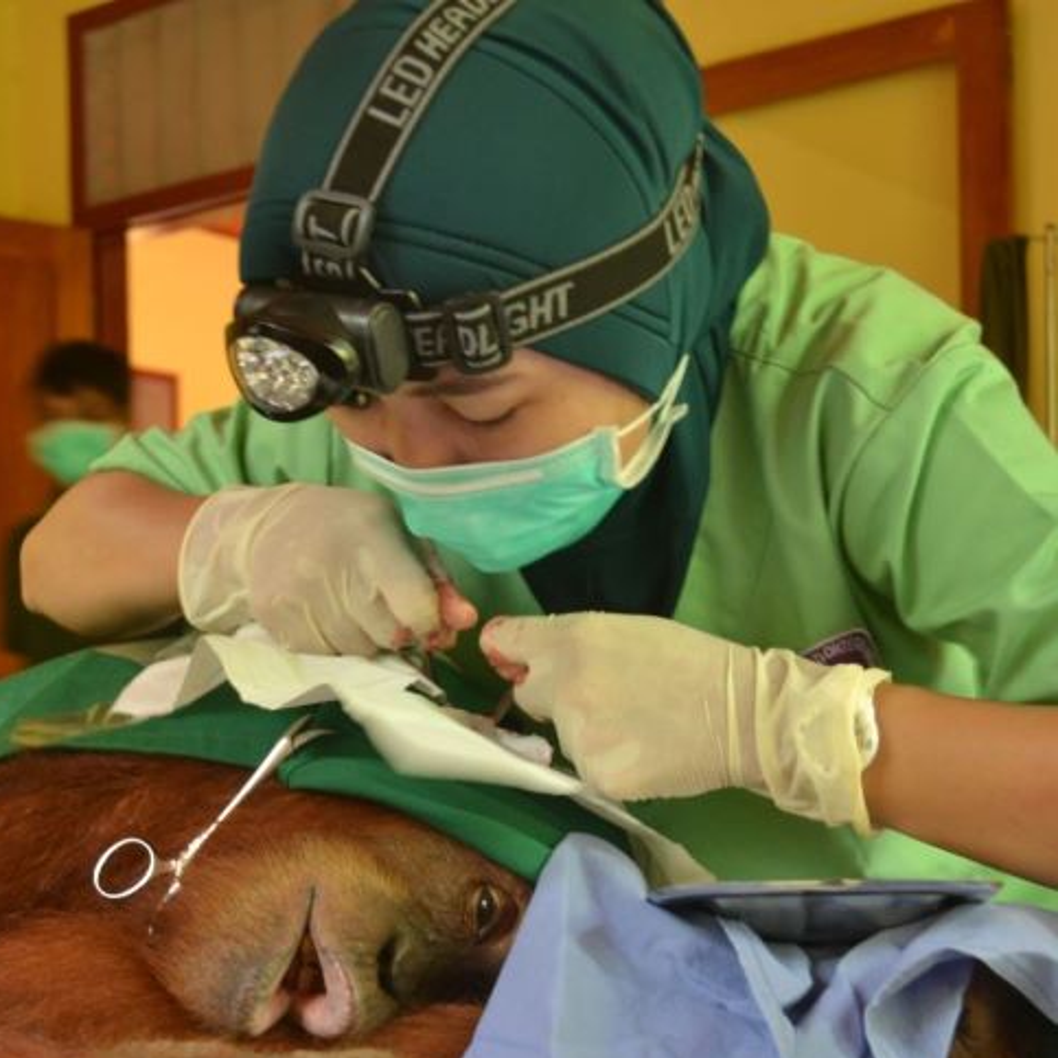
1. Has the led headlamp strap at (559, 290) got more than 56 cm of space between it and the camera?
Yes.
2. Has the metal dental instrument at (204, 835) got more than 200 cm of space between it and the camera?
No.
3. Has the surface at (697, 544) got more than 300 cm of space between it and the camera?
No.
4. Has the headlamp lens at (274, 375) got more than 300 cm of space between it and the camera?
No.
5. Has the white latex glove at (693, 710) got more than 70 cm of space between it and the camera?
Yes.
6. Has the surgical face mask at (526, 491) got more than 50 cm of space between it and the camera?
Yes.
